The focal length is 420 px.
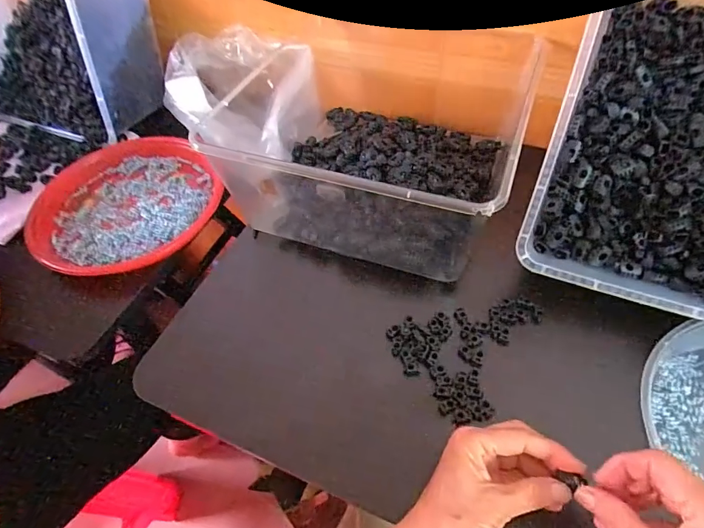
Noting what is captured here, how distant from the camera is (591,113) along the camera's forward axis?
1.326 ft

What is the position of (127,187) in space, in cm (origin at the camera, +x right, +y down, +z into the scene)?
(-31.3, -10.6, 58.9)

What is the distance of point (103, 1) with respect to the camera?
568 millimetres

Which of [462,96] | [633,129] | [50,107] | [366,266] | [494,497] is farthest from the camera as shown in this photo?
[50,107]

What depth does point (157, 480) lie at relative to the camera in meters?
1.03

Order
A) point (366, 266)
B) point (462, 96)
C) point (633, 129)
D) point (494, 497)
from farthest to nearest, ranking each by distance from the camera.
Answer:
point (462, 96) → point (366, 266) → point (633, 129) → point (494, 497)

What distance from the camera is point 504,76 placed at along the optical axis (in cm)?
52.9

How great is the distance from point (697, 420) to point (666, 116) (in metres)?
0.27

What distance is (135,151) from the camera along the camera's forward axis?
63.5cm

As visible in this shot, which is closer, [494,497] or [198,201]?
[494,497]

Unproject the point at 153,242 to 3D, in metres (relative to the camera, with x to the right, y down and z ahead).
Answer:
(-0.244, -0.027, 0.520)

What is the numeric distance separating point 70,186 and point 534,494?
2.143 ft

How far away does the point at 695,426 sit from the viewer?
34.6 cm

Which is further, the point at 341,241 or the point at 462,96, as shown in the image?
the point at 462,96

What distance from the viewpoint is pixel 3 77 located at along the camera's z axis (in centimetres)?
71.9

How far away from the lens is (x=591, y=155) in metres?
0.40

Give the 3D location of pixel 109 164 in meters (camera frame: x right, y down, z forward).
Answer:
(-0.356, -0.147, 0.621)

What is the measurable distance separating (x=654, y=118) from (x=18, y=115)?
0.94 m

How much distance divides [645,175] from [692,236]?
0.220ft

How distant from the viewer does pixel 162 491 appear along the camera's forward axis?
1035 millimetres

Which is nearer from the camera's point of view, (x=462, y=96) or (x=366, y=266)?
(x=366, y=266)

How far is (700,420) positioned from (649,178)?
212 millimetres

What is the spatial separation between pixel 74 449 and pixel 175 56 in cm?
57.1
